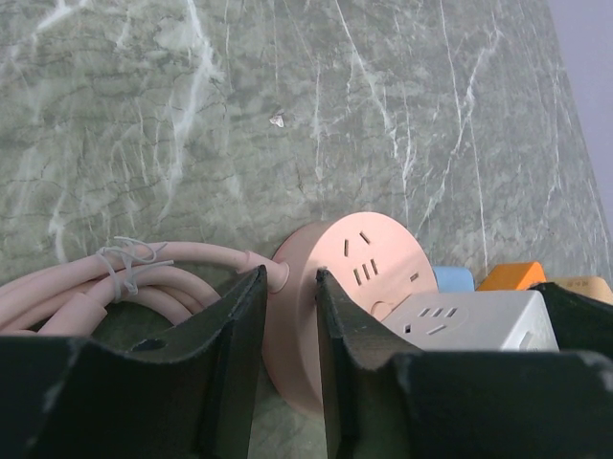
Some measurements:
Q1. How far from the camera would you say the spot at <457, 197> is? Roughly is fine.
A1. about 30 cm

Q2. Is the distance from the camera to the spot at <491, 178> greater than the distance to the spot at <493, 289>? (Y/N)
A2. Y

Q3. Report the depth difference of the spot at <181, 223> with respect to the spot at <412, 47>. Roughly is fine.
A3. about -14 cm

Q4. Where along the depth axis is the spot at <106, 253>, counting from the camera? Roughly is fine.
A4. about 13 cm

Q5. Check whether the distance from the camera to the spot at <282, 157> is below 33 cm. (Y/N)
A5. Y

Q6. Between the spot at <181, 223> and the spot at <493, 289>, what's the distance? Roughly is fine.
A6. about 24 cm

